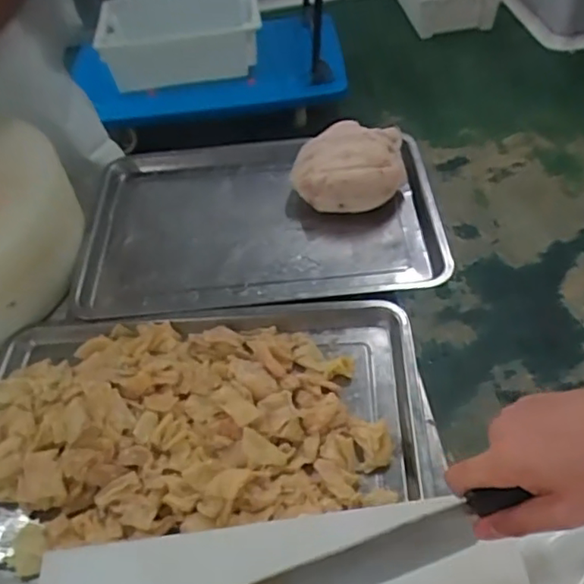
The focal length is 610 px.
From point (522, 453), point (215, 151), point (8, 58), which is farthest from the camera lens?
point (215, 151)

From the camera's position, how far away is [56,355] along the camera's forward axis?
76.0 centimetres

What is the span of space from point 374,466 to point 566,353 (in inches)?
47.40

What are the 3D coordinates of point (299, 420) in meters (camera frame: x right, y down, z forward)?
(0.008, 0.132, 0.623)

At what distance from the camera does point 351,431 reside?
61.9 cm

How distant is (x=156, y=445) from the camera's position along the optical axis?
60.7 centimetres

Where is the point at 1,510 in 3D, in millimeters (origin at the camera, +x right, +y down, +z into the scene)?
(-292, 221, 614)

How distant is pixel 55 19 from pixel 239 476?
2.737 ft

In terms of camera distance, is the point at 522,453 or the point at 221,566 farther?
the point at 221,566

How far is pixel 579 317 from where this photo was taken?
1.707m

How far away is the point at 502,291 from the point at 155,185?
1206mm

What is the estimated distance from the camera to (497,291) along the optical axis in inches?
71.29

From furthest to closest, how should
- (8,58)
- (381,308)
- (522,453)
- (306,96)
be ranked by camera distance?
(306,96)
(8,58)
(381,308)
(522,453)

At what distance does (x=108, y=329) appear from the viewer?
758 mm

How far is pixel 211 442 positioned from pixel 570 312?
1.421 m

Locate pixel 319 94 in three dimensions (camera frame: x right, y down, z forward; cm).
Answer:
(12.5, -88.8, 273.5)

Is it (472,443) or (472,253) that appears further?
(472,253)

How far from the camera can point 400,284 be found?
74.2 cm

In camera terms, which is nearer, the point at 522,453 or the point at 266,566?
the point at 522,453

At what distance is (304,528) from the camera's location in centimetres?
47.1

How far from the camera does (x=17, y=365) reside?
736 mm

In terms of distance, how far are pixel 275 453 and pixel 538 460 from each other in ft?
0.992

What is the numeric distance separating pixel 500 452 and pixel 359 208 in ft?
1.763
